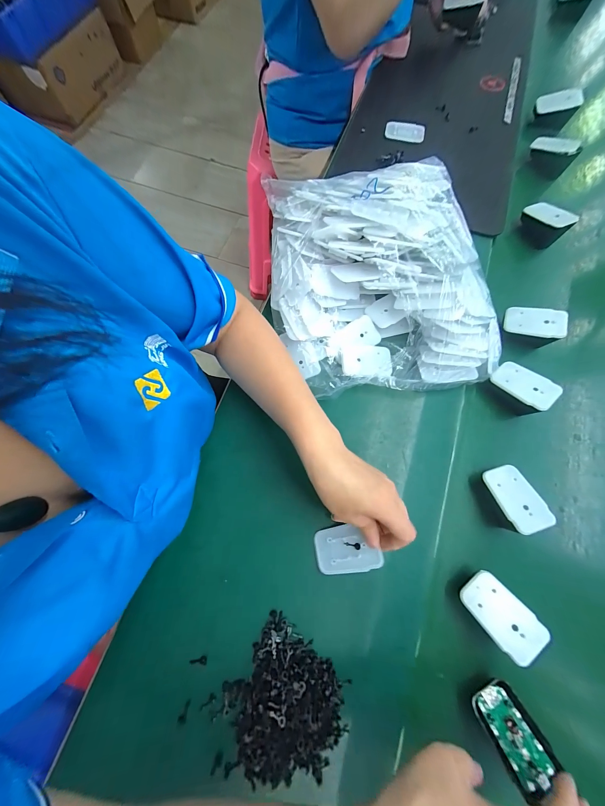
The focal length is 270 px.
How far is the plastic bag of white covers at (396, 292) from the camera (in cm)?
36.4
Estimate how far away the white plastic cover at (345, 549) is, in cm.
29.0
